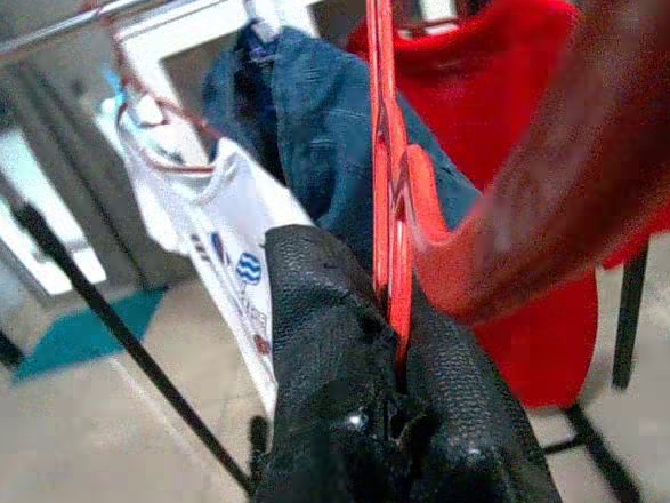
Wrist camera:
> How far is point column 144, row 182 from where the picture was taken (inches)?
Approximately 24.8 in.
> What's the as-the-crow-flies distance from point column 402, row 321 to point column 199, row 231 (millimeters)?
About 543 mm, straight-line.
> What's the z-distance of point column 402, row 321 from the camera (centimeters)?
About 6.7 cm from the camera.
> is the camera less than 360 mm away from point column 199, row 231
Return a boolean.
false
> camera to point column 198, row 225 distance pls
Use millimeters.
I'd estimate 573 mm.
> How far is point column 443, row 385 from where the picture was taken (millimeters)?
About 62 mm from the camera.
